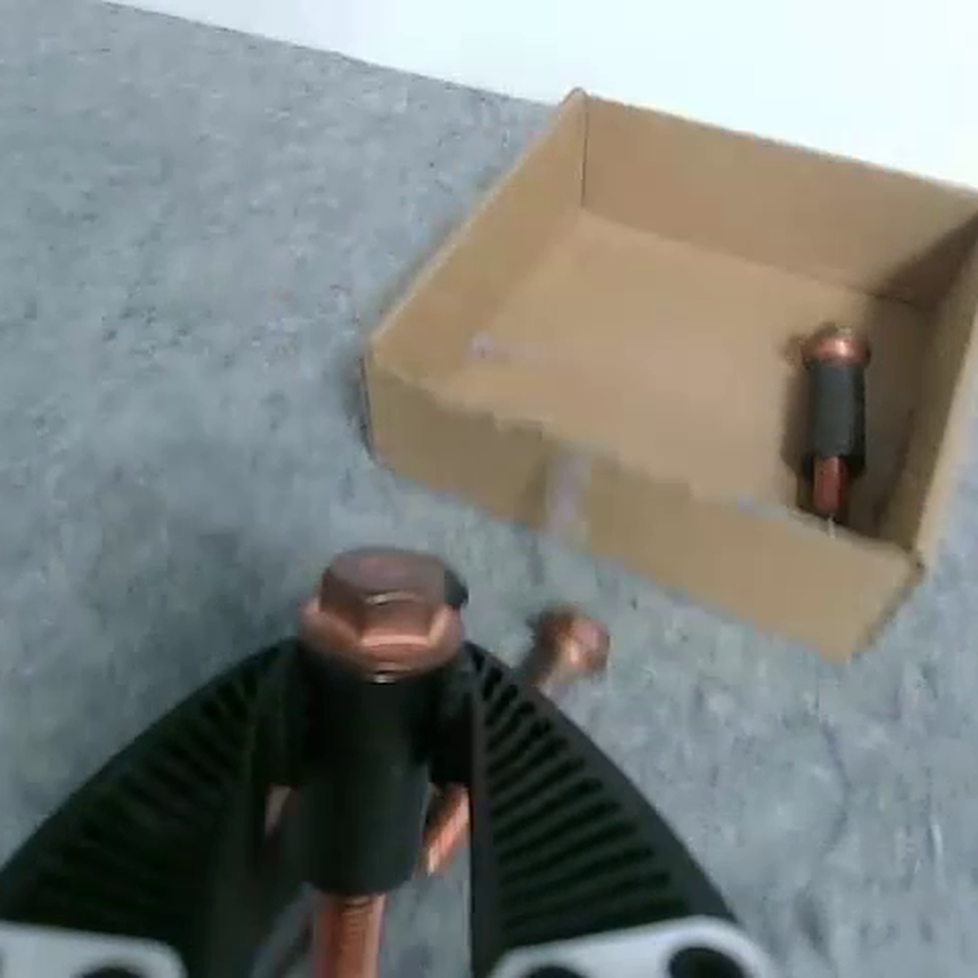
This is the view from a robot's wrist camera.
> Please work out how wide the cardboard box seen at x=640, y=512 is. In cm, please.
The true width of the cardboard box seen at x=640, y=512 is 15.0 centimeters.
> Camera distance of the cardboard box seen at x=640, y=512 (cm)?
Seen from the camera, the cardboard box seen at x=640, y=512 lies at a depth of 24.2 centimeters.
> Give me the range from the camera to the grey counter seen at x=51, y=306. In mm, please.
From the viewpoint of this photo, the grey counter seen at x=51, y=306 is 350 millimeters away.
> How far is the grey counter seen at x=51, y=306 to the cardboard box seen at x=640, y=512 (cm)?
Measured point to point, the grey counter seen at x=51, y=306 and the cardboard box seen at x=640, y=512 are 23.8 centimeters apart.
